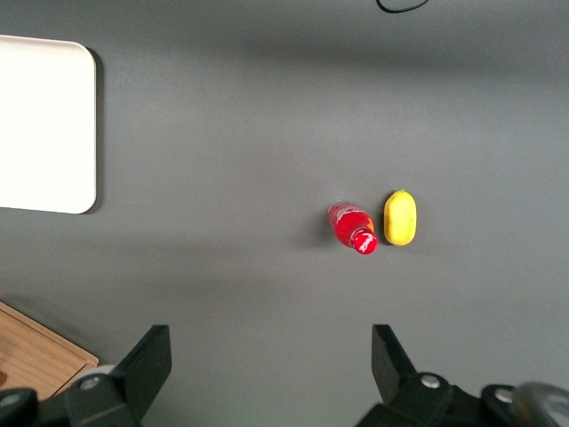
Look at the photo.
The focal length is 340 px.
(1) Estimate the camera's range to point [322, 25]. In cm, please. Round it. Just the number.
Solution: 52
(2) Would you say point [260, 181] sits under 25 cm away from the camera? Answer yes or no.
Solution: no
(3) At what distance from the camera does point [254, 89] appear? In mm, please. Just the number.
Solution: 533
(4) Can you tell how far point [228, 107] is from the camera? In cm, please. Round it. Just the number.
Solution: 54
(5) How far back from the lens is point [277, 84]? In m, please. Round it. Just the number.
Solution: 0.53
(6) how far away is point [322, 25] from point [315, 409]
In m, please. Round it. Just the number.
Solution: 0.65
